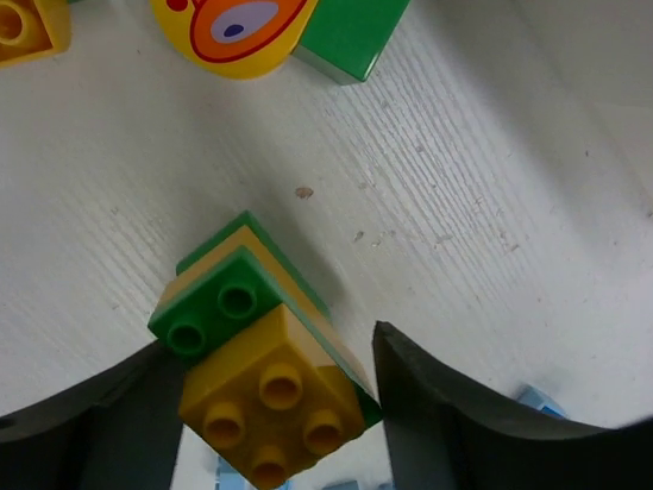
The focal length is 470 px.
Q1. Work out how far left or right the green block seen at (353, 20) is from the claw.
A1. right by 1.8 cm

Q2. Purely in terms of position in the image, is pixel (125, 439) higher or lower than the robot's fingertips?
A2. lower

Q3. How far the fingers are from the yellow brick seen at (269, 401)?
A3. 4.7 cm

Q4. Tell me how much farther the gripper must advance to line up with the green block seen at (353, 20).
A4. 3.6 cm

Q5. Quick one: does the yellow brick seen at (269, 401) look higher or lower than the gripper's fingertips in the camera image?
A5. lower

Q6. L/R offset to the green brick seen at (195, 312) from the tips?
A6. left by 2.0 cm

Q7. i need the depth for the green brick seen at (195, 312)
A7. 11.5 cm

